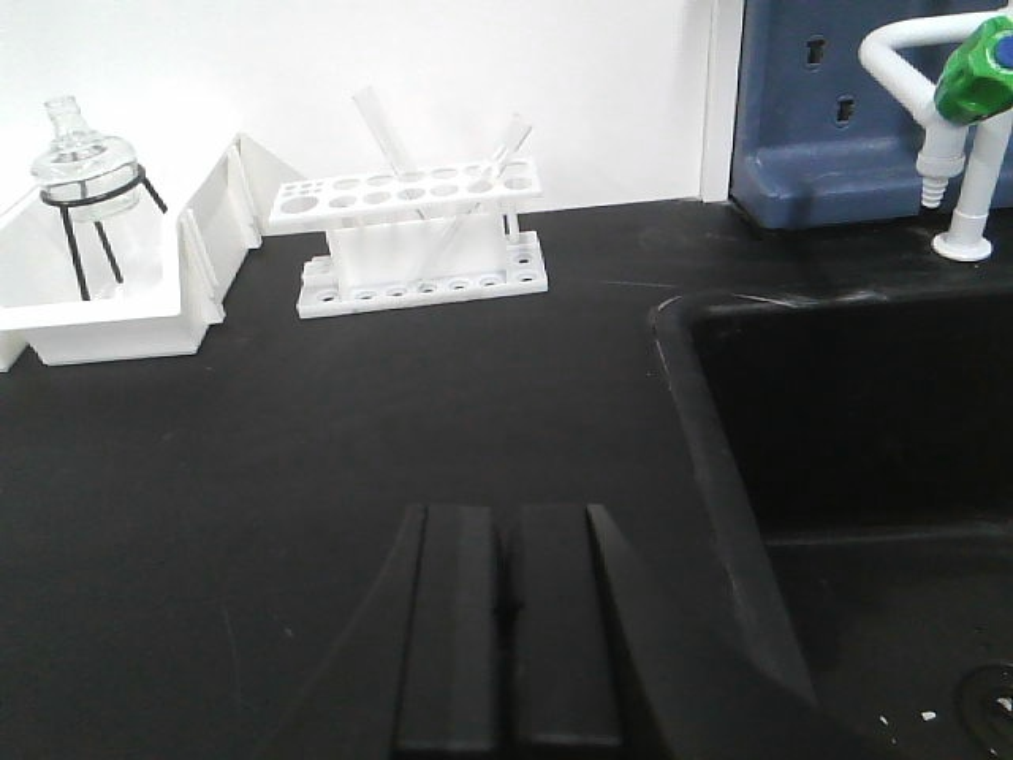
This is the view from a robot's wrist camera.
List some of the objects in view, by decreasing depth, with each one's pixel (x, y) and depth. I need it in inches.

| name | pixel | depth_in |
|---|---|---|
| black sink | [852, 452] | 27.7 |
| white test tube rack | [447, 233] | 26.3 |
| clear glass bottle | [79, 162] | 23.9 |
| white lab faucet | [942, 157] | 17.6 |

